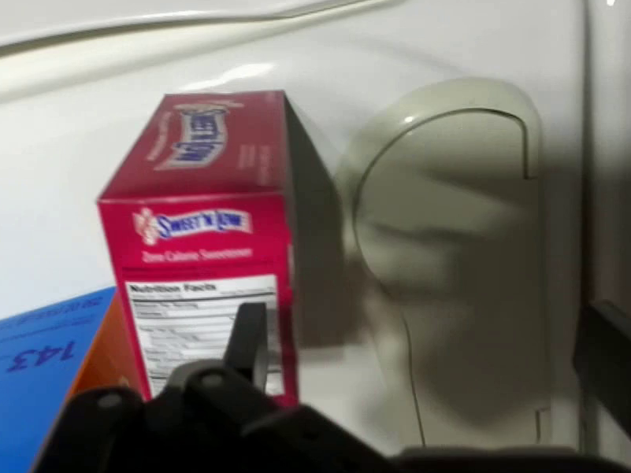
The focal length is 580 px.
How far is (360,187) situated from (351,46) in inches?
3.23

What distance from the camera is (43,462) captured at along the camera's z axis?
0.091 meters

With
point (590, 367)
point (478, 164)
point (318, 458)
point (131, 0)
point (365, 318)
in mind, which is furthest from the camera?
point (365, 318)

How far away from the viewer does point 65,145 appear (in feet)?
1.148

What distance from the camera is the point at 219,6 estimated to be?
0.324 m

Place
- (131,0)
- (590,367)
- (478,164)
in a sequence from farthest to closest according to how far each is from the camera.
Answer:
(478,164)
(131,0)
(590,367)

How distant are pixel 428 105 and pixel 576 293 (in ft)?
0.603

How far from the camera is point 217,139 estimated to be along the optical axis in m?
0.231

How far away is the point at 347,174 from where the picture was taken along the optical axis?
14.05 inches

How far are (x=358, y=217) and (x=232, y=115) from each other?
129 millimetres

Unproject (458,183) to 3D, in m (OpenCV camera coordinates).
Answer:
(0.088, -0.032, 0.356)

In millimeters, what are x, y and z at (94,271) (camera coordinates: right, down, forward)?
(-148, 24, 386)

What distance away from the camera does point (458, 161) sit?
0.349 metres

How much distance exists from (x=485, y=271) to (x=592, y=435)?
215mm

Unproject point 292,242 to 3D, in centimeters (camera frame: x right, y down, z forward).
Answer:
(-0.8, 0.2, 19.6)

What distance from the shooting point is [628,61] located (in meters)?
0.343

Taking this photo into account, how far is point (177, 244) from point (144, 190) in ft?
0.068

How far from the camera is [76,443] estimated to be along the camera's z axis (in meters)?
0.095

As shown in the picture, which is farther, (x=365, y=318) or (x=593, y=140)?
(x=365, y=318)

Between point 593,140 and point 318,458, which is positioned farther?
point 593,140

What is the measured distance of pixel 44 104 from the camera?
0.340 meters

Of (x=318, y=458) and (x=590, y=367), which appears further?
(x=590, y=367)

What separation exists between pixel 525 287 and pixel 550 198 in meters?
0.065
